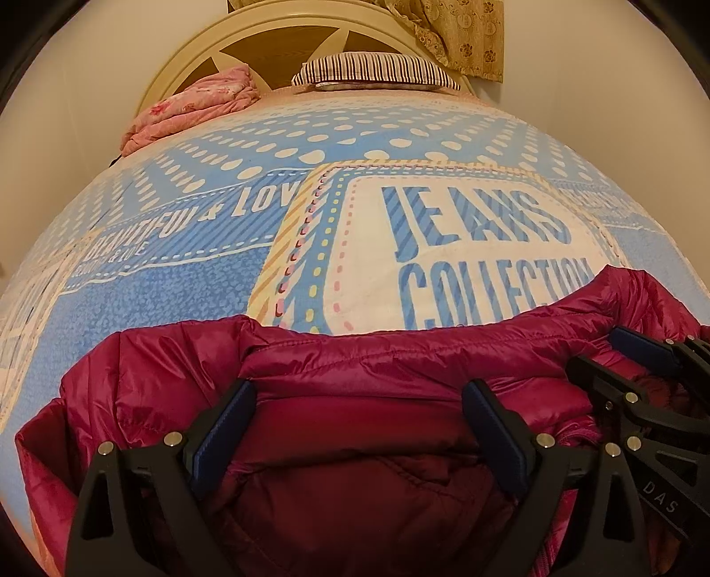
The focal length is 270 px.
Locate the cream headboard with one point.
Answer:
(266, 40)

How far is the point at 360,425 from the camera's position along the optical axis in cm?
9.3

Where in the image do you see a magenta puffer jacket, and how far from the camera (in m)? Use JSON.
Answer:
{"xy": [399, 350], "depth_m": 0.105}

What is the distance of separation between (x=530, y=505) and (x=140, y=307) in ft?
0.702

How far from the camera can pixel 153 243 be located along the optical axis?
0.189m

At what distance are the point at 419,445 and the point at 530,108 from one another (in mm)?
1787

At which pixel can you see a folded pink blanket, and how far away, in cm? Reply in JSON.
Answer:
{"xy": [195, 106], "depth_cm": 61.7}

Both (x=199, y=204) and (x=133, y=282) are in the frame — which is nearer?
(x=133, y=282)

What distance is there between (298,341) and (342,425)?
0.125 ft

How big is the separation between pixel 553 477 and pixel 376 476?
61 millimetres

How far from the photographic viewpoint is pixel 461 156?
24.7cm

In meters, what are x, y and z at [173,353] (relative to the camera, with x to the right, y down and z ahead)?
(-0.084, 0.023, 0.106)

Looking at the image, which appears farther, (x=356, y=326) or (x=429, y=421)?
(x=356, y=326)

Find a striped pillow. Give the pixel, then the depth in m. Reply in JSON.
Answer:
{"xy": [377, 71], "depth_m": 0.714}

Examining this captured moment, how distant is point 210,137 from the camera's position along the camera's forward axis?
1.351ft

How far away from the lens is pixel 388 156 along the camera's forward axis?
0.243m

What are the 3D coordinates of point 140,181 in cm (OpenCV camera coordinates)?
(-34.3, -19.7, 30.8)

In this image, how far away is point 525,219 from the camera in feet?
0.544

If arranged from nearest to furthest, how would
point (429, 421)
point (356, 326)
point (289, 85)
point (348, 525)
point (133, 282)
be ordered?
point (348, 525) → point (429, 421) → point (356, 326) → point (133, 282) → point (289, 85)

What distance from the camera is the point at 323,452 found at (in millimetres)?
86

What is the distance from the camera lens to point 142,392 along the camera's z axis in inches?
3.66
